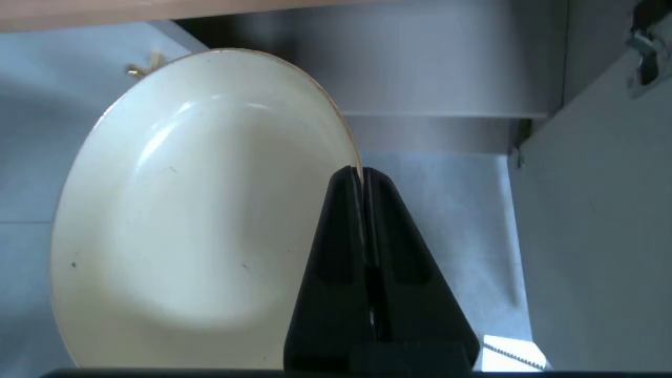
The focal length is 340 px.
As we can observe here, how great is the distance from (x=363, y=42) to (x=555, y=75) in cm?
28.6

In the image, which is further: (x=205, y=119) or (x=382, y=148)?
(x=382, y=148)

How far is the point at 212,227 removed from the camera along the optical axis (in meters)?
0.183

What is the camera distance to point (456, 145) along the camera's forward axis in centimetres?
76.4

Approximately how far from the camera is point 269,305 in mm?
169

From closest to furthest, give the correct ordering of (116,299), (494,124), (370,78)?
(116,299) < (370,78) < (494,124)

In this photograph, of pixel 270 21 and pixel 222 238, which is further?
pixel 270 21

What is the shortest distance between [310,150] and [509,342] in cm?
87.7

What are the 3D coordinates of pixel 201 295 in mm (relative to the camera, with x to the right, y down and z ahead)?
(-69, 55, 177)

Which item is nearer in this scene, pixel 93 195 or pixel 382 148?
pixel 93 195

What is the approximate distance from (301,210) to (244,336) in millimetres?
67

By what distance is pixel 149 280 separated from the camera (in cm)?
17.7

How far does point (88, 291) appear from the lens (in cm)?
16.3

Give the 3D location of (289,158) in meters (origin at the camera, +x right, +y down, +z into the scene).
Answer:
(-0.022, -0.015, 0.173)

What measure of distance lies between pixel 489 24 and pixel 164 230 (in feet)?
1.722

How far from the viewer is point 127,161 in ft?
0.600

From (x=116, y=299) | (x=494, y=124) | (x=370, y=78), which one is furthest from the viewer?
(x=494, y=124)

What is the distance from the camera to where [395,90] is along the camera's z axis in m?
0.545

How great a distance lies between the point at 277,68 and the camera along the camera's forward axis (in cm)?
15.8

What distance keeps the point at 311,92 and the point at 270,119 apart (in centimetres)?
3.3

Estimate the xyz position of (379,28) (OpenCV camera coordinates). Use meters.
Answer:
(0.074, -0.260, 0.558)

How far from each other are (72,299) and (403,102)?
1.588 ft

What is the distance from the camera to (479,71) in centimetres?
50.5
